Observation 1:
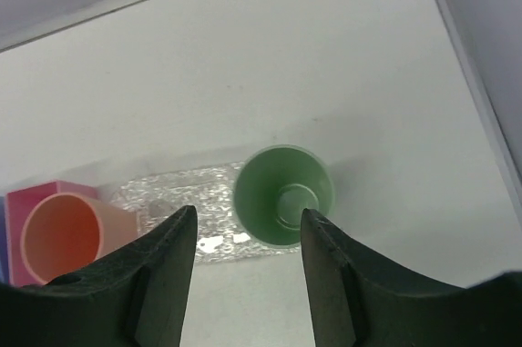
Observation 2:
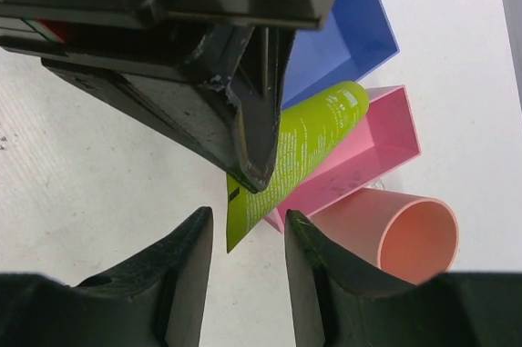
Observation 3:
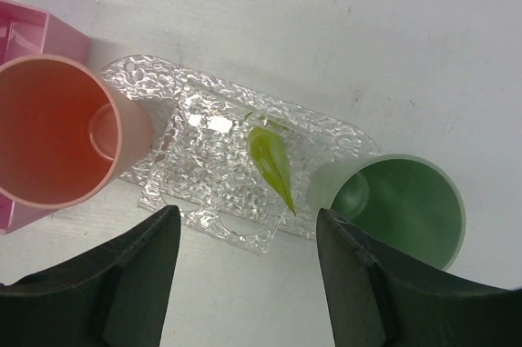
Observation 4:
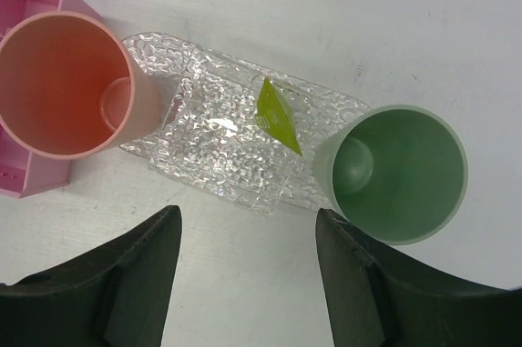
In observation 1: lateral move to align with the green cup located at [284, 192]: Right by 3.8 centimeters
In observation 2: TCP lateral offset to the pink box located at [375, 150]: Right by 13.8 centimeters
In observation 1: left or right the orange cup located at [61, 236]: Left
